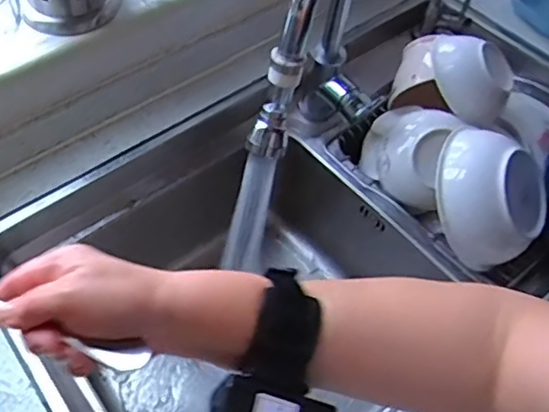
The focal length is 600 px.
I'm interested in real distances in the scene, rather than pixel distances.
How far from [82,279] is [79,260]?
22mm

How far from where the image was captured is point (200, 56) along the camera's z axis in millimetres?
784

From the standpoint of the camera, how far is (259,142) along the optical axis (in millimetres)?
580

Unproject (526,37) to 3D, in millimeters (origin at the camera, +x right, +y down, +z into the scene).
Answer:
(352, -238, 872)

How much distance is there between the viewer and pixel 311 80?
30.83 inches

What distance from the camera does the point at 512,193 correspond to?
69.7cm

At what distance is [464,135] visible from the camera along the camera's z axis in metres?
0.722

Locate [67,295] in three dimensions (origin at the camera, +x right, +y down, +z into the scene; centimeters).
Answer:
(-11.5, 5.0, 32.9)

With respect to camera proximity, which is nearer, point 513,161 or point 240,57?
point 513,161

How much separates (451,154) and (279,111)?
0.245 metres

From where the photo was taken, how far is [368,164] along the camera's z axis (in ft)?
2.621

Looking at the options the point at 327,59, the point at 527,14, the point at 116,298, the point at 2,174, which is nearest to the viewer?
the point at 116,298

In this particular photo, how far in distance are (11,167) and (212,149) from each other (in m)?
0.273

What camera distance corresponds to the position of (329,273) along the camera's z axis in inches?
35.79

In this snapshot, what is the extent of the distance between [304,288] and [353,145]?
1.594ft

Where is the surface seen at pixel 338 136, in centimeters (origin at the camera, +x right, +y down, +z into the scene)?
(8.5, -9.5, 82.1)

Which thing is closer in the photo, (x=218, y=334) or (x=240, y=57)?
(x=218, y=334)

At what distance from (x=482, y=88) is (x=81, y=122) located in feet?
1.623

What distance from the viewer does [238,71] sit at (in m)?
0.794

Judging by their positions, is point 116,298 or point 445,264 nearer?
point 116,298

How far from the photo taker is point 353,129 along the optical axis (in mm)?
836

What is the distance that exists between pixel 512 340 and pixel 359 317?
81 millimetres

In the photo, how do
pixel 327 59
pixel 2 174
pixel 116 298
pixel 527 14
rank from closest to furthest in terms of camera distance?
1. pixel 116 298
2. pixel 2 174
3. pixel 327 59
4. pixel 527 14
